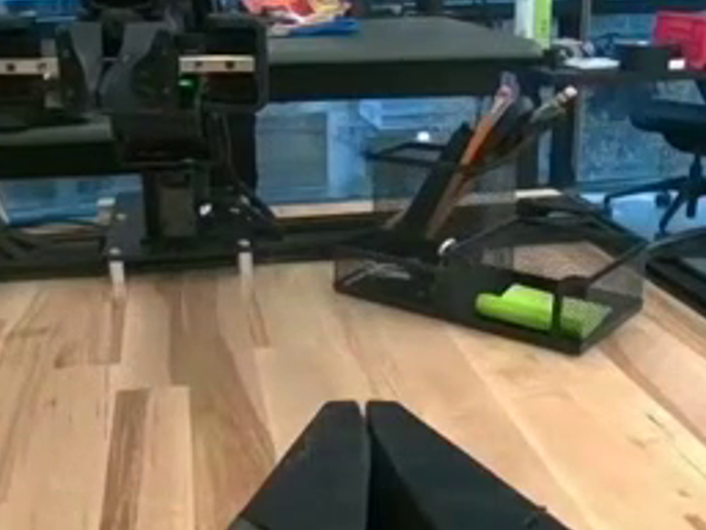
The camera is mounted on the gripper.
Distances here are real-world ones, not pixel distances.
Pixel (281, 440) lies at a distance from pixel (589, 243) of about 40.6 cm.
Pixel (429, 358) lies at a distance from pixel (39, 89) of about 30.7 cm.
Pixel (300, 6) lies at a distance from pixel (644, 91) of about 236.2 cm.
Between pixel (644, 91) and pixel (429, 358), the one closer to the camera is pixel (429, 358).
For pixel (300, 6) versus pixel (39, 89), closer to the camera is pixel (39, 89).
